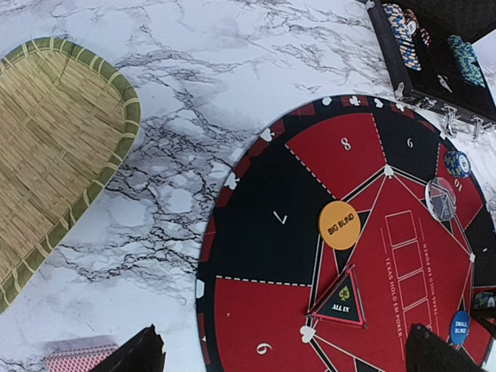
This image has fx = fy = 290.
### From the wrist camera's view, which side of the orange disc at pixel (339, 219) faces away from the gripper: left or right?
(1) left
(2) right
2

### Suppose you stand behind the camera facing the same way. Which shoulder, right or left, is the blue disc at pixel (461, 320) closer to?
(1) left
(2) right
2

### If the arm swaps the places of the blue disc at pixel (461, 320) and the orange disc at pixel (339, 219), which way does the orange disc at pixel (339, 219) travel in the image, left or right?
(1) right
(2) left
1

### If the woven bamboo tray at pixel (71, 110) had to be moved to sit on the centre marker, should it go left or right?
(1) left
(2) right
2

### Compared with the spot now at the image centre, does the woven bamboo tray at pixel (71, 110) slip out of the picture earlier or later when the camera turns left?
(1) later
(2) earlier
1

